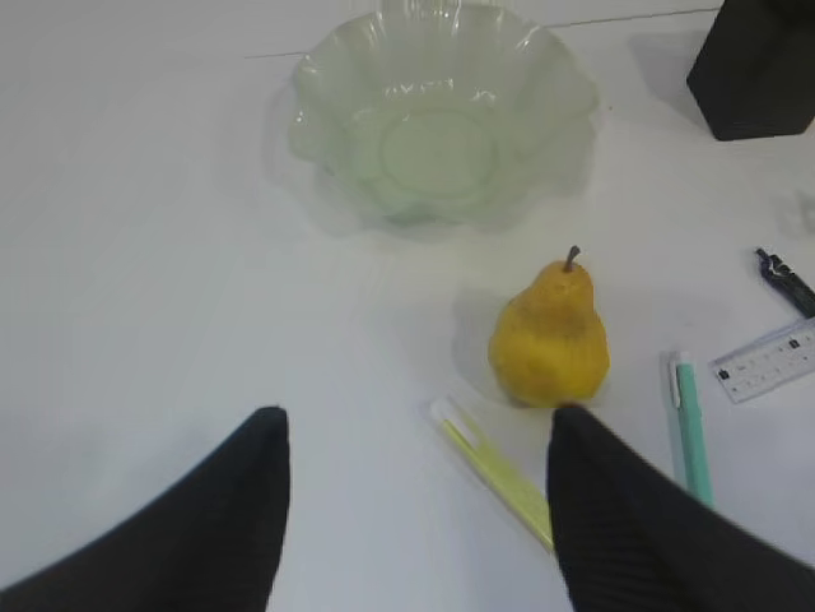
The lateral correction needed for the pear at (550, 346) is to the right.
The pear at (550, 346) lies at roughly 33 cm from the camera.
Measured sideways from the fingers, the position of the plate at (560, 89) is 11 cm to the right.
The gripper's remaining advance to be level with the plate at (560, 89) is 38 cm.
The gripper's vertical error to the plate at (560, 89), expressed in its own frame, is 4 cm up.
